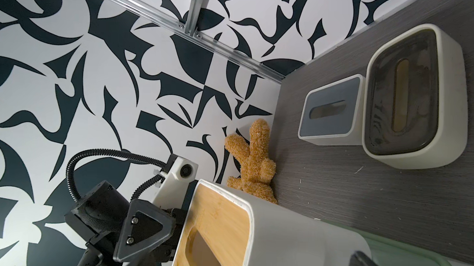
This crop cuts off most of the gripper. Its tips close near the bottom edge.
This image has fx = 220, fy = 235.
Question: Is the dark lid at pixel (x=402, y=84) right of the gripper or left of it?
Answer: From what I can see, right.

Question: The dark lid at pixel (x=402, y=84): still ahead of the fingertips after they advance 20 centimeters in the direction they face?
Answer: Yes.

